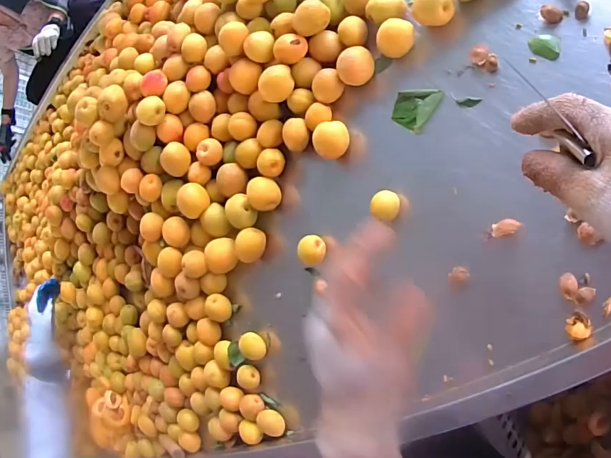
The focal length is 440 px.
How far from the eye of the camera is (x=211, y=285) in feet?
1.96

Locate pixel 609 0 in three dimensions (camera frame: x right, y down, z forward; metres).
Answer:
(0.306, -0.245, 0.332)

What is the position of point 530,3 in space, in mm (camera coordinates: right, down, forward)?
(232, -248, 384)

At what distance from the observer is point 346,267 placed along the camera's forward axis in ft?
0.95

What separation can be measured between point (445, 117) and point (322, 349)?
289 mm

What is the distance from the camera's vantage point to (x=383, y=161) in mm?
480

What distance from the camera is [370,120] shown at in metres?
0.49

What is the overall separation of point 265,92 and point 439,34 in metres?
0.22

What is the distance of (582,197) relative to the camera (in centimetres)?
21.3

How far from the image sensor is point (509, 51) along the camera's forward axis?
394 millimetres

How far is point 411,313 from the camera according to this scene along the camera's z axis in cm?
25.9

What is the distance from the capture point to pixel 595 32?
34.2 cm

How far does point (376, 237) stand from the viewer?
29.6 centimetres

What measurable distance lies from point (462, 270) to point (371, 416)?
205mm

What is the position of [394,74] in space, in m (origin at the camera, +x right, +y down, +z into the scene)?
(0.099, -0.180, 0.482)

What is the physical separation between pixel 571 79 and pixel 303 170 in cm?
33.4
